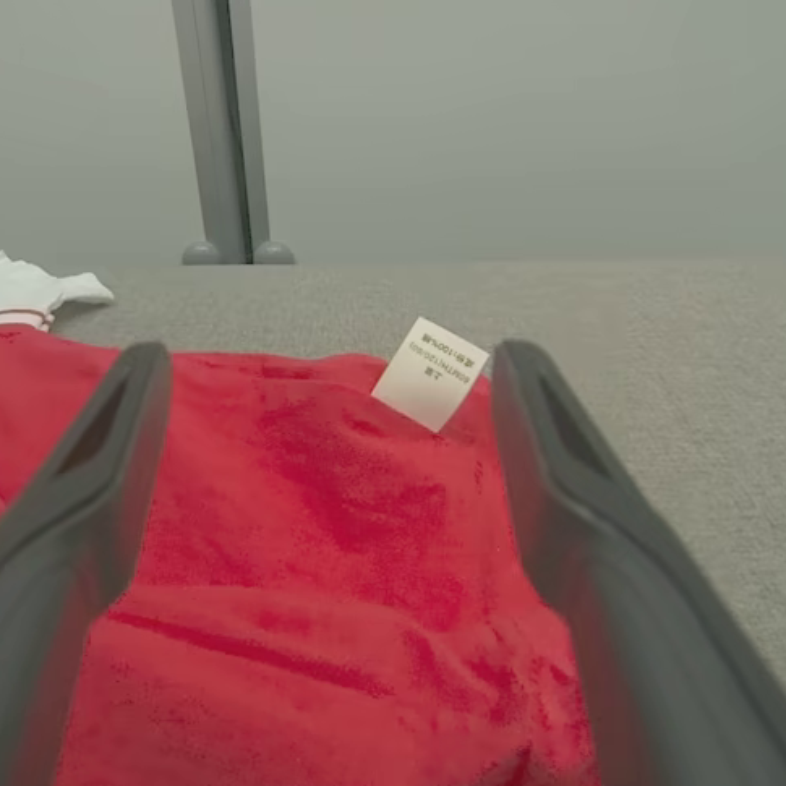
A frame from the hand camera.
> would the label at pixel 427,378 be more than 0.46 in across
yes
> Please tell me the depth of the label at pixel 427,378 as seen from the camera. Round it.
The camera is 10 in from the label at pixel 427,378.
